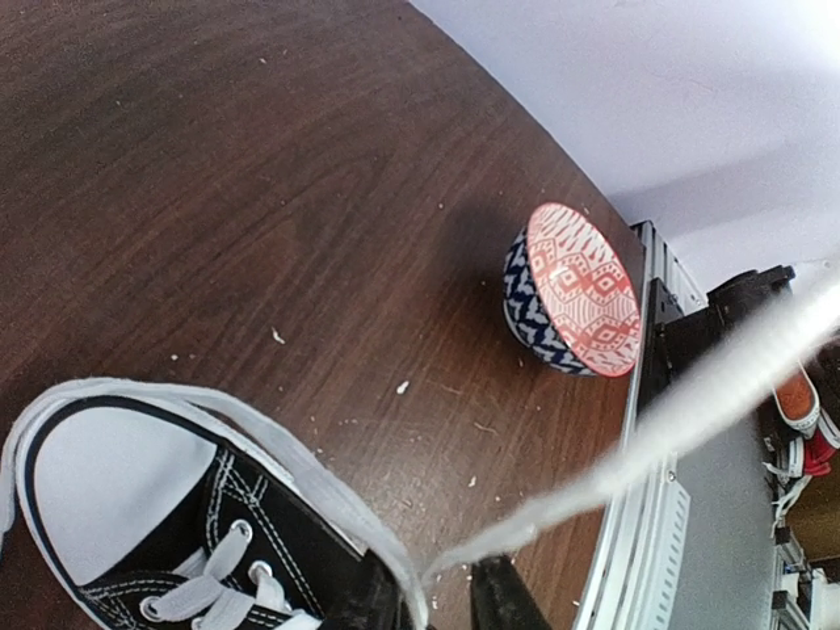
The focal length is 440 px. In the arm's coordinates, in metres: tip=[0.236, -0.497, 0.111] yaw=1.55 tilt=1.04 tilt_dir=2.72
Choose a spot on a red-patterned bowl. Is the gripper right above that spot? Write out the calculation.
Red-patterned bowl: pixel (570, 295)
Going straight down, the gripper lands at: (325, 548)
Gap right in the picture ≈ 0.170 m
Gap up in the picture ≈ 0.175 m
Picture right, in the arm's axes = (cos(yaw), sin(yaw)) = (cos(1.55), sin(1.55)) = (0.021, 1.000)
Picture up, in the arm's axes = (-sin(yaw), cos(yaw)) = (-1.000, 0.021)
Move = gap right * picture right + gap up * picture up = 0.170 * (0.021, 1.000) + 0.175 * (-1.000, 0.021) = (-0.171, 0.174) m
Target = tip + move = (0.236, -0.497) + (-0.171, 0.174) = (0.065, -0.323) m
Length of the move = sqrt((-0.171)^2 + 0.174^2) = 0.244 m
Lined up (within 0.02 m)? 0.244 >= 0.02, so no
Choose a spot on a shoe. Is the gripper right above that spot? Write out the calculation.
Shoe: pixel (167, 521)
Going straight down, the gripper lands at: (325, 548)
Gap right in the picture ≈ -0.058 m
Gap up in the picture ≈ 0.002 m
Picture right, in the arm's axes = (cos(yaw), sin(yaw)) = (cos(1.55), sin(1.55)) = (0.021, 1.000)
Picture up, in the arm's axes = (-sin(yaw), cos(yaw)) = (-1.000, 0.021)
Move = gap right * picture right + gap up * picture up = -0.058 * (0.021, 1.000) + 0.002 * (-1.000, 0.021) = (-0.003, -0.058) m
Target = tip + move = (0.236, -0.497) + (-0.003, -0.058) = (0.233, -0.555) m
Length of the move = sqrt((-0.003)^2 + (-0.058)^2) = 0.058 m
Lined up (within 0.02 m)? 0.058 >= 0.02, so no
